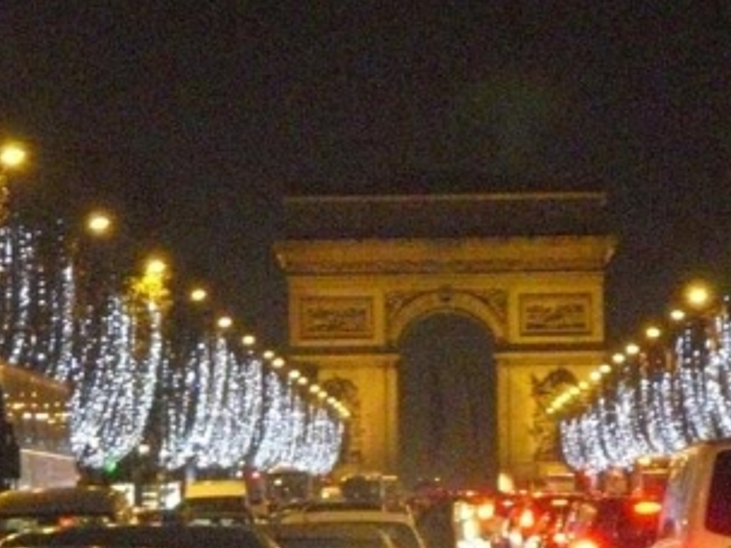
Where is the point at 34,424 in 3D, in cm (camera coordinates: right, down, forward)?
(-452, 206, 4541)

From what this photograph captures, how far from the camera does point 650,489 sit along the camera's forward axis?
149ft

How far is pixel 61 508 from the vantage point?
27295 millimetres

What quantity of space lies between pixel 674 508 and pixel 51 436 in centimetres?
2648

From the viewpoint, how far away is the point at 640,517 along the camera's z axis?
3677 centimetres

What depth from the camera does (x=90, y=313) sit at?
75204 mm

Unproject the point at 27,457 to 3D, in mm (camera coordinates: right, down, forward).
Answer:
(-4438, 2418, 43642)

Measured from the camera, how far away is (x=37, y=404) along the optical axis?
152 ft

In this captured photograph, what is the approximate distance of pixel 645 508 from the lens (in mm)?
36989

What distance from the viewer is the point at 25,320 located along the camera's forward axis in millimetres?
64329

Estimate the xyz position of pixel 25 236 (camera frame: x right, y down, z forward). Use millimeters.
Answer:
(-6433, -701, 62969)

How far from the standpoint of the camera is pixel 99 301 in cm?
7659

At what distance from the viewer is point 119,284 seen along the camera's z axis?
262ft

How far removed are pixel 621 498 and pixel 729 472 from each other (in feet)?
55.1
